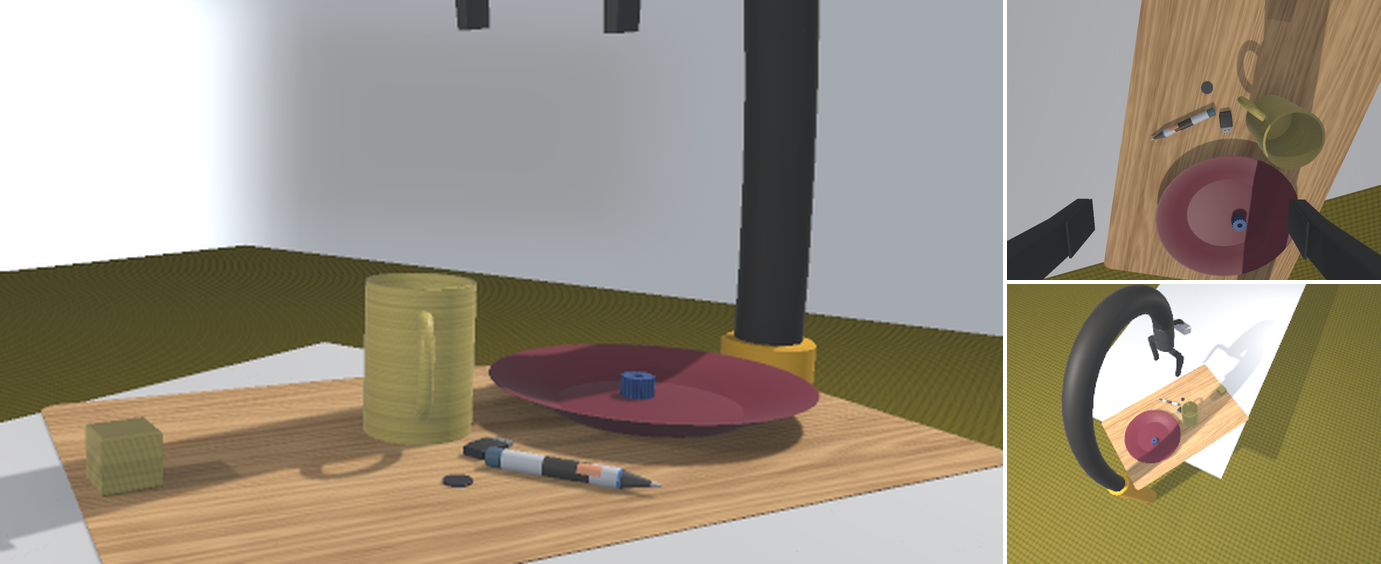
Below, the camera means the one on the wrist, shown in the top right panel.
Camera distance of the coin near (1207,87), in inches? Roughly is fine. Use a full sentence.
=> The z-distance from the camera to the coin near (1207,87) is 15 in.
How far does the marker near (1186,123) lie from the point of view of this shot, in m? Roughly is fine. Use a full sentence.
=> In this image, the depth of the marker near (1186,123) is roughly 0.39 m.
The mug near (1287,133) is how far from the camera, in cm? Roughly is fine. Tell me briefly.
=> The mug near (1287,133) sits 39 cm from the camera.
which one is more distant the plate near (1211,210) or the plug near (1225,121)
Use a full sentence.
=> Seen from the camera, of the plate near (1211,210) and the plug near (1225,121) the further one is the plate.
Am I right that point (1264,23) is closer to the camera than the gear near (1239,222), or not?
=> yes
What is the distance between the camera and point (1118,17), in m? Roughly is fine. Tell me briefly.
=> Measured from the camera, point (1118,17) is 0.35 m away.
